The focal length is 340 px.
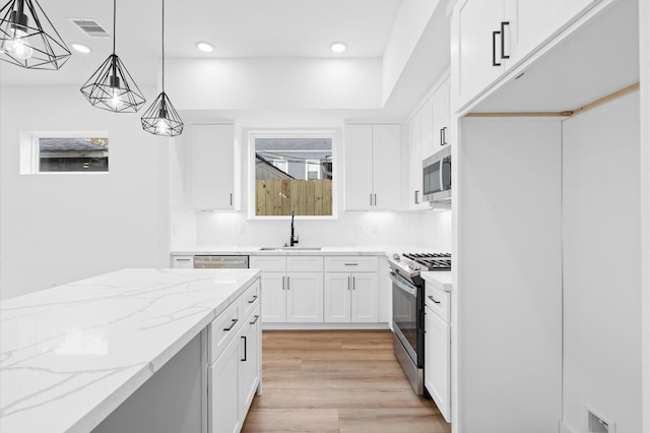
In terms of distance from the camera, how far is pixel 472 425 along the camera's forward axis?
179 cm

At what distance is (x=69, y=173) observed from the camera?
4.13m

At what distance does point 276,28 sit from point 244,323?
8.30 ft

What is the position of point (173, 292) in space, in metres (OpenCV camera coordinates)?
(-0.76, 0.38, 1.68)

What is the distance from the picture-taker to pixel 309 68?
3.53 metres

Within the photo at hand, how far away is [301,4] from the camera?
2.66 metres

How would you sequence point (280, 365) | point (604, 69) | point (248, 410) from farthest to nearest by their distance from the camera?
point (280, 365), point (248, 410), point (604, 69)

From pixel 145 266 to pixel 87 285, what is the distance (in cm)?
243

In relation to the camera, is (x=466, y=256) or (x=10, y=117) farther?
(x=10, y=117)

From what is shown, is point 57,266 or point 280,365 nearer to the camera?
point 280,365

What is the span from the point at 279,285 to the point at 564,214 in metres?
2.76

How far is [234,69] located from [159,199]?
5.29 feet

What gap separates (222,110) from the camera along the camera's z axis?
356 cm

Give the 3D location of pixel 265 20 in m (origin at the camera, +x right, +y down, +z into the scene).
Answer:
(-0.51, -1.68, 2.88)

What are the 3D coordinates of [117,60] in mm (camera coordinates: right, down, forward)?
(-1145, -860, 1851)

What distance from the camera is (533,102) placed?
162 centimetres

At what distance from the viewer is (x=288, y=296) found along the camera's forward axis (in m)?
3.74

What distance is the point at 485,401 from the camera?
179cm

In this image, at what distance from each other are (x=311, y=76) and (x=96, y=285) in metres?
2.74

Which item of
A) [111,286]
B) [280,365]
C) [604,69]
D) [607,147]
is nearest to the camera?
[604,69]

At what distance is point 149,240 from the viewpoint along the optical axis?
4090 millimetres

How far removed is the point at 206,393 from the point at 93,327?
509mm

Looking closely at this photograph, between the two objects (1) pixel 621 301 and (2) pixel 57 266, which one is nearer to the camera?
(1) pixel 621 301
